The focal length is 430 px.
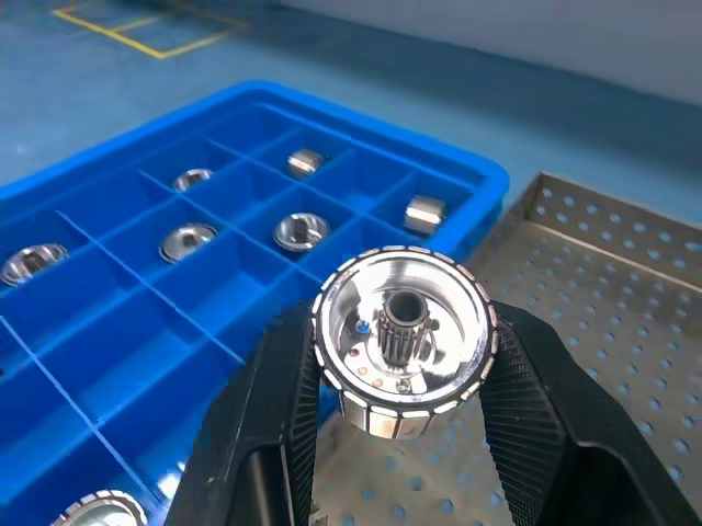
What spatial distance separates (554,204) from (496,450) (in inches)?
10.57

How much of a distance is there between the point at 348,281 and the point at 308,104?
0.295 m

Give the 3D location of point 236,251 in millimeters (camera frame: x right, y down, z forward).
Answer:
(-67, -6, 274)

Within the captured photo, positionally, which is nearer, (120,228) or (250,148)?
(120,228)

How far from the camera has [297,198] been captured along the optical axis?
297 mm

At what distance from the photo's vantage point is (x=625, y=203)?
0.282 meters

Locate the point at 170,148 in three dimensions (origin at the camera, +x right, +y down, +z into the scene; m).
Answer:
(-0.131, -0.086, 0.328)

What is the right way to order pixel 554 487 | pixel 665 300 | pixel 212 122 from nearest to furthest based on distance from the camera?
pixel 554 487, pixel 665 300, pixel 212 122

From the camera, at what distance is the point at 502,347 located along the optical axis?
80 mm

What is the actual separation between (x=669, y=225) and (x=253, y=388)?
0.307m

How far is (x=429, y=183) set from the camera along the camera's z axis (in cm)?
30.2

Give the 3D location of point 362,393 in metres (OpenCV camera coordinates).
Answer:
(0.003, 0.024, 0.077)

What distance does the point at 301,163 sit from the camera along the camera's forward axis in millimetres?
327

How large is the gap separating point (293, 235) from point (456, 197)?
4.43 inches

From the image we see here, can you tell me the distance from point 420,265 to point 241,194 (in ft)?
0.843

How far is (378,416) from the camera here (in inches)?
3.01

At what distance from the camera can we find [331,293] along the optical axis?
8.7cm

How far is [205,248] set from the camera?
254 mm

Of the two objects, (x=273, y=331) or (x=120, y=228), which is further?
(x=120, y=228)

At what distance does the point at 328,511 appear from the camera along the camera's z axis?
184 millimetres

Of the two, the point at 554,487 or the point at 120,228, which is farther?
the point at 120,228

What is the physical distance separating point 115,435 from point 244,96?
28.3 cm

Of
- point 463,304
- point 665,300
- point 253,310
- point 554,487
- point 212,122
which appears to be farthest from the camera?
point 212,122
